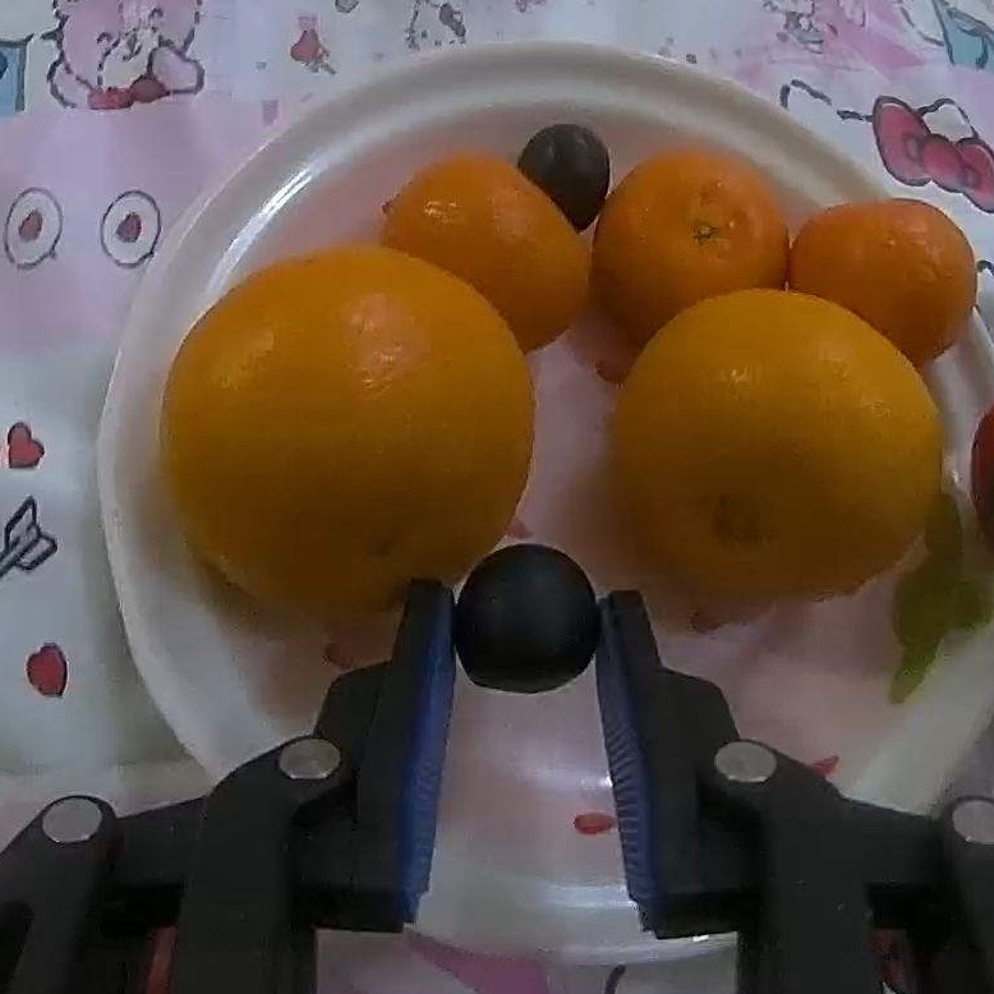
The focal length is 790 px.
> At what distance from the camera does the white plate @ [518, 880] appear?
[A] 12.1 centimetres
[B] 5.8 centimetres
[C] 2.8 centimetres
[A]
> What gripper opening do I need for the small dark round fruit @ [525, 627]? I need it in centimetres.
2.1 centimetres
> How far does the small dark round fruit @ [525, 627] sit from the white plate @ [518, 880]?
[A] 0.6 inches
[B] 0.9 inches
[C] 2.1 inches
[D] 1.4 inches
[C]
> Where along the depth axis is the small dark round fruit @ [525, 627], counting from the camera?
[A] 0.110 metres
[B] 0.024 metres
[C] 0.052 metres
[A]
